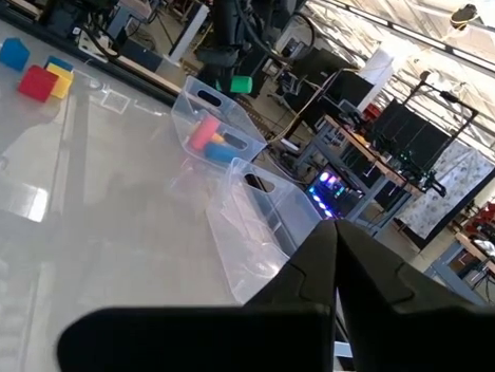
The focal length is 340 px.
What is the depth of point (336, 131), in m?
4.142
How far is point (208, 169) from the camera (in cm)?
58.6
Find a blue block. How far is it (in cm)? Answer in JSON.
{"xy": [14, 54], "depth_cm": 43.4}
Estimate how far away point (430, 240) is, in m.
5.264
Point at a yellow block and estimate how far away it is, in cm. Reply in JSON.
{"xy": [64, 80], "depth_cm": 44.5}
